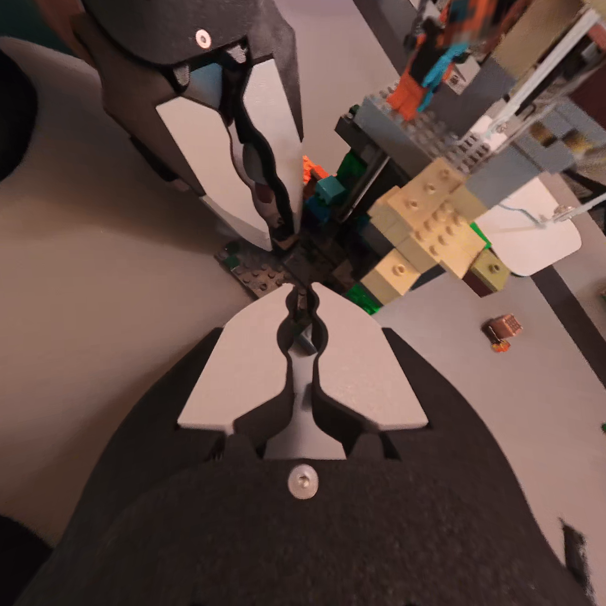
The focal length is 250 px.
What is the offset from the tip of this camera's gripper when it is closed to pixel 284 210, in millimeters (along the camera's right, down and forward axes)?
(-13, -55, 31)

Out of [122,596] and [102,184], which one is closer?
[122,596]

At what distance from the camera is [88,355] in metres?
0.14

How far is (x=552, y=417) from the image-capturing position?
21.3 cm

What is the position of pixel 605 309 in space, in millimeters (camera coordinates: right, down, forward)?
(340, 8, 286)

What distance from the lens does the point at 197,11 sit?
0.353ft

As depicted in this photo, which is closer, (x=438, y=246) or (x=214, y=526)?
(x=214, y=526)

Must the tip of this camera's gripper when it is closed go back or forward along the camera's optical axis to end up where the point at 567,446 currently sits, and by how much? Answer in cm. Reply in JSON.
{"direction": "forward", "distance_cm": 6.3}

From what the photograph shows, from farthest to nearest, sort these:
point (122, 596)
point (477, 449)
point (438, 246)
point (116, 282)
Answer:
point (116, 282) → point (438, 246) → point (477, 449) → point (122, 596)

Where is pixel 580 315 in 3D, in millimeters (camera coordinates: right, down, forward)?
(295, 13, 270)

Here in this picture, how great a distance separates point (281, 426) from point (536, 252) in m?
0.35

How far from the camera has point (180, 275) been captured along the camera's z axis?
168 millimetres

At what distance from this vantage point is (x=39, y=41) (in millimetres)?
143

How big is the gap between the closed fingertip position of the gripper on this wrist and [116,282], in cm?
11.5

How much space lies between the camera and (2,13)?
5.00 inches

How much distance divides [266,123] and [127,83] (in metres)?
0.06

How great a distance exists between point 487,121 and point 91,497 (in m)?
0.51

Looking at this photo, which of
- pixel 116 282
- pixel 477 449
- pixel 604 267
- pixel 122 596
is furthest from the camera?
pixel 604 267

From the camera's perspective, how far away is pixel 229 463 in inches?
2.06

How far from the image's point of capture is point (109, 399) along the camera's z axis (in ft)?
0.45

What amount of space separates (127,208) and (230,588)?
20.4 cm

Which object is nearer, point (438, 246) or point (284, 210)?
point (438, 246)

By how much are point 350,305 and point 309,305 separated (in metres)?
0.02

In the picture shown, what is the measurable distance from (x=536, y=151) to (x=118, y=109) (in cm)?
15.9

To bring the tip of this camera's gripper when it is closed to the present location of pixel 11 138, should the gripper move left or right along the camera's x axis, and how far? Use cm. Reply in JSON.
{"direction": "left", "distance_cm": 18.2}

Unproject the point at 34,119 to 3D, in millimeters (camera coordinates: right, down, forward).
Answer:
(-184, -126, 174)

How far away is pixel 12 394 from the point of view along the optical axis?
0.12 metres
